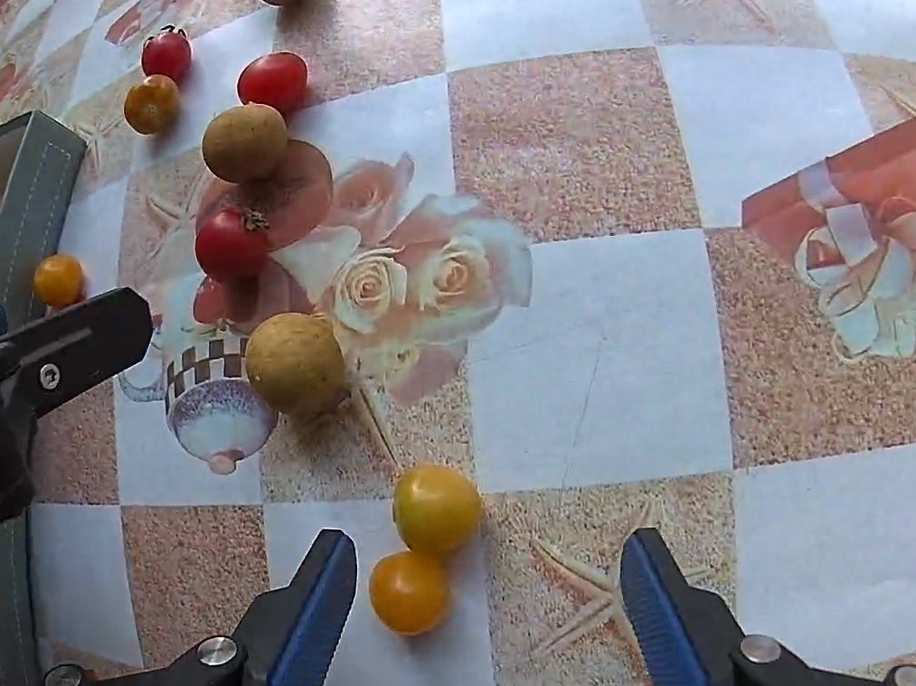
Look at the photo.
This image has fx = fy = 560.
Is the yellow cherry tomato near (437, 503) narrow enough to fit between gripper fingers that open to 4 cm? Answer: Yes
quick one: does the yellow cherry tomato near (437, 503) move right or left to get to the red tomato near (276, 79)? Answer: Left
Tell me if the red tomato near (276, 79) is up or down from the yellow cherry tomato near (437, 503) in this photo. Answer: Up
